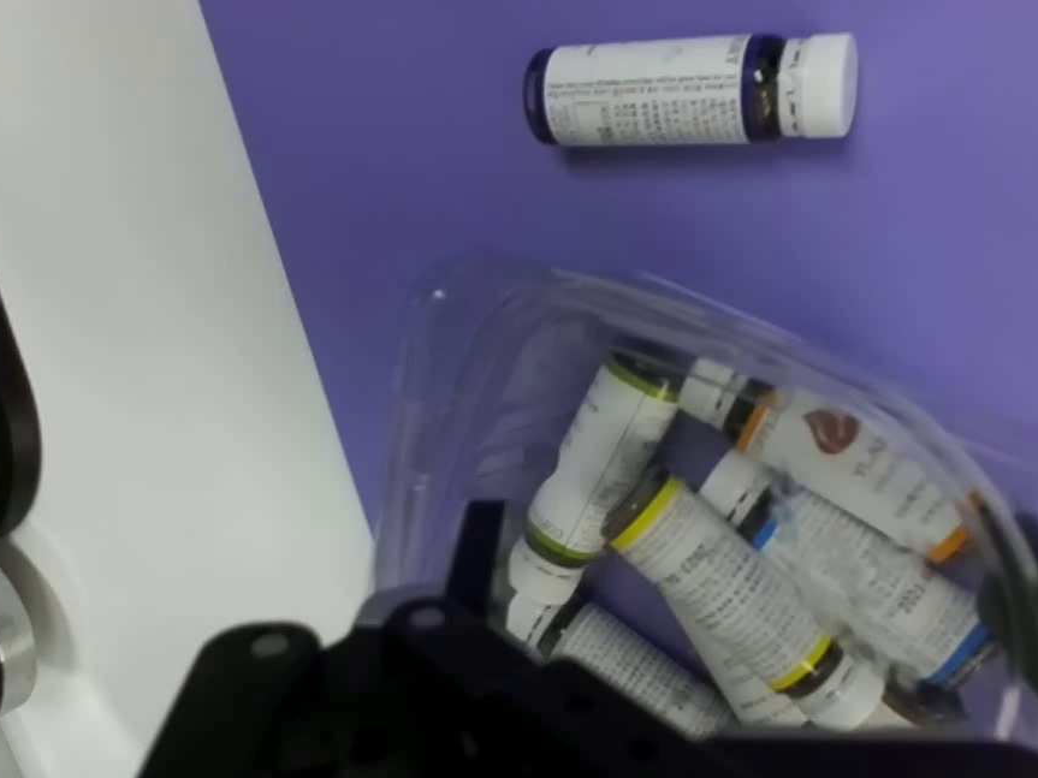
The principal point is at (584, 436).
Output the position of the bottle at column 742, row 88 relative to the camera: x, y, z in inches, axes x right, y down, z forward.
[1.4, -3.1, 7.8]
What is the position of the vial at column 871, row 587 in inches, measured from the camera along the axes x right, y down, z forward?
[2.8, 1.4, 8.5]
